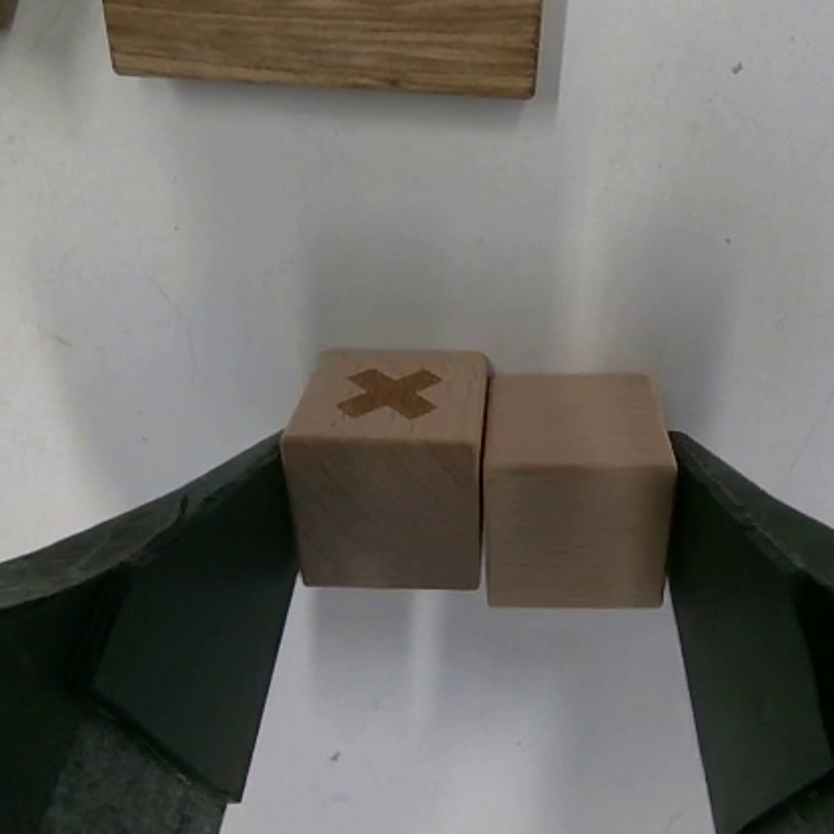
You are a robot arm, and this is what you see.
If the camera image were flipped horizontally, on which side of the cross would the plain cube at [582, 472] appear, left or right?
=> left
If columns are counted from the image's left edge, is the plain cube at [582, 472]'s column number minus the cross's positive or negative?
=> positive
